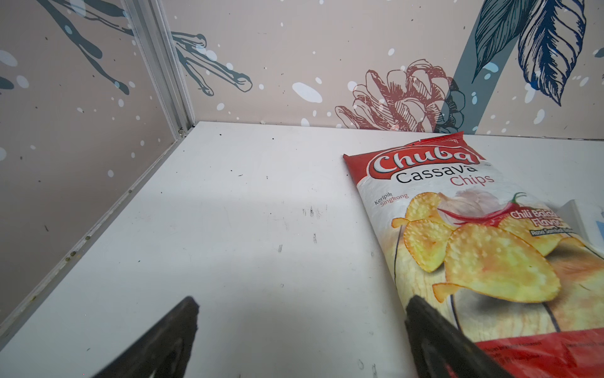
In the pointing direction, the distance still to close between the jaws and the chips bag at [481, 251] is 3 in.
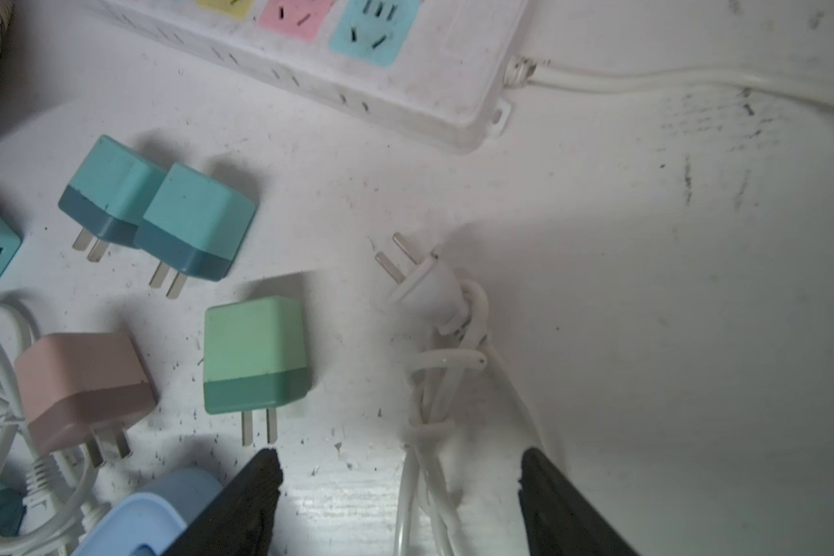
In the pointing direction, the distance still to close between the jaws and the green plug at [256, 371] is 2 in.
